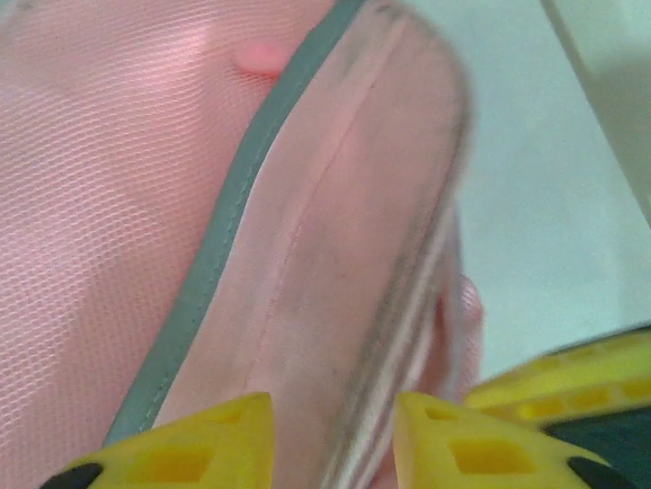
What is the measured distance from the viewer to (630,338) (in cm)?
13.4

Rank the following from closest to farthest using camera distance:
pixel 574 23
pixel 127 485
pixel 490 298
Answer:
pixel 127 485 < pixel 490 298 < pixel 574 23

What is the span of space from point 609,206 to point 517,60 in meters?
0.17

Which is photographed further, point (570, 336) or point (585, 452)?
point (570, 336)

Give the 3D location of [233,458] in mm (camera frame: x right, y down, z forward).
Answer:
(-14, 32, 65)

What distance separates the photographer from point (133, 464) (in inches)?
2.50

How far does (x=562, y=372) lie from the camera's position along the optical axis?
0.13 m

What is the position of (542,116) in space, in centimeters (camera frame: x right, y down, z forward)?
(20.4, -12.0, 41.5)

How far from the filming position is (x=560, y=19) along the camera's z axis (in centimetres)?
46.6

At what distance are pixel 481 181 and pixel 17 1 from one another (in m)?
0.32

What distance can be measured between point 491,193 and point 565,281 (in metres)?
0.11

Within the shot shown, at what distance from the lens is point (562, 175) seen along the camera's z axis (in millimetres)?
414

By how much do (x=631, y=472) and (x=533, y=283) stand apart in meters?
0.31

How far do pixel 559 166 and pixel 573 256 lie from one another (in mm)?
86

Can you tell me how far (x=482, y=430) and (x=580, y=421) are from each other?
1.34 inches

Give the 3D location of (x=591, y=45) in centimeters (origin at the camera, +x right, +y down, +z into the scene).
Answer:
(29.5, -22.0, 48.8)

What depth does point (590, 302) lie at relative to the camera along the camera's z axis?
1.312 feet

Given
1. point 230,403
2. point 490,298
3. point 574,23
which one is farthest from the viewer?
point 574,23

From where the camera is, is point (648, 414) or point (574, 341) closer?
point (648, 414)

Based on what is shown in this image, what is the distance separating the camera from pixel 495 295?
349 mm

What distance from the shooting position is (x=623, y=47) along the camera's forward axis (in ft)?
1.54

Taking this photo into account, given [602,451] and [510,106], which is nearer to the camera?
[602,451]

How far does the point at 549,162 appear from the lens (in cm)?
40.8
